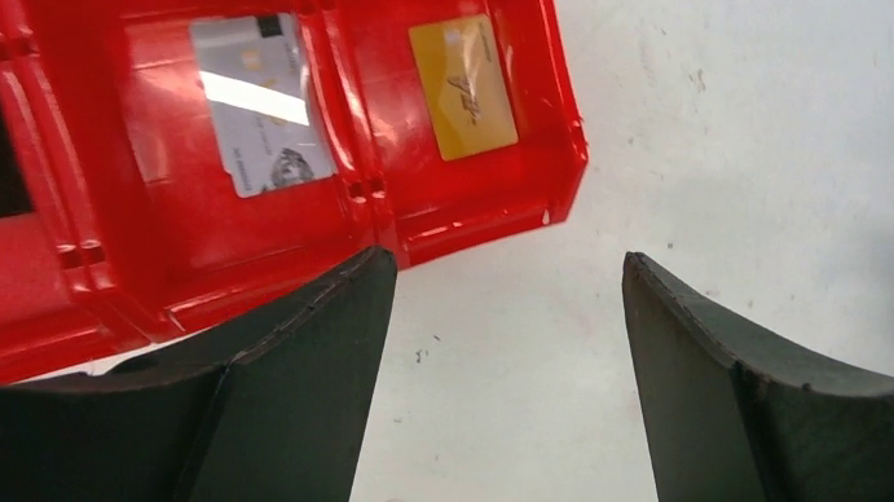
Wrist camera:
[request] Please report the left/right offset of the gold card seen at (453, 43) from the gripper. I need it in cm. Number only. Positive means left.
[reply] 4.4
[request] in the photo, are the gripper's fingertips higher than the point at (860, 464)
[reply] yes
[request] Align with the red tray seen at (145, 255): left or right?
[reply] left
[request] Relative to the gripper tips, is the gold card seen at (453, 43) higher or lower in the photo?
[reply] higher
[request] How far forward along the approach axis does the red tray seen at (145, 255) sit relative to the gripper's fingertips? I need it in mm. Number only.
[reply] 72
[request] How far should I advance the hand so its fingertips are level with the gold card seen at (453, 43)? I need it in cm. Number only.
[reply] 22.4
